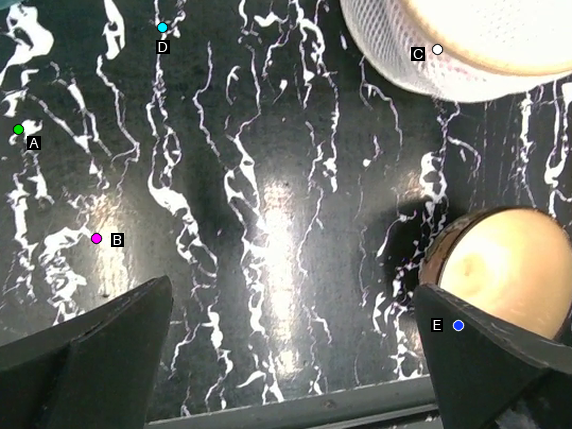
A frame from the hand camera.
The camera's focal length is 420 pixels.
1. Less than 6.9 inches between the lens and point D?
no
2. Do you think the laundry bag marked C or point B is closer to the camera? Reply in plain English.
The laundry bag marked C is the nearer one.
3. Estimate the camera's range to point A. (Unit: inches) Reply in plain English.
Roughly 11.3 inches from the viewpoint.
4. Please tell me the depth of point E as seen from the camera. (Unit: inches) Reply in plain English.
The depth is 4.2 inches.
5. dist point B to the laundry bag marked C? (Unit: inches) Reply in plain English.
10.1 inches or so.
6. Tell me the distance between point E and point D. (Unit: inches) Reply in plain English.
~11.2 inches
